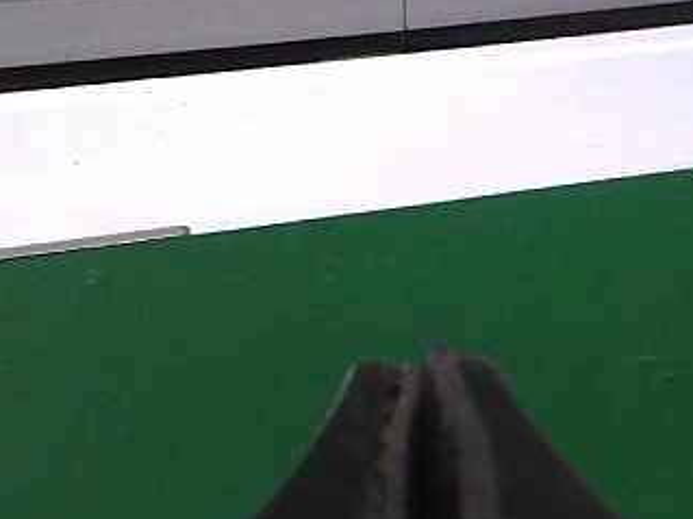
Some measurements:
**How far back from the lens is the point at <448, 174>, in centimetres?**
The point at <448, 174> sits about 50.0 centimetres away.

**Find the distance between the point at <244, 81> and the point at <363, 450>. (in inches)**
The distance is about 18.9 inches.

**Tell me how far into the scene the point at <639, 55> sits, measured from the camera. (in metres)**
Roughly 0.554 metres from the viewpoint.

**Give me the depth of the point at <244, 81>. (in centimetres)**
I'd estimate 55.9 centimetres.

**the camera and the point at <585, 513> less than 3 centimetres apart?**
No.

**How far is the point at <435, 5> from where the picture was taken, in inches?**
Roughly 21.9 inches.

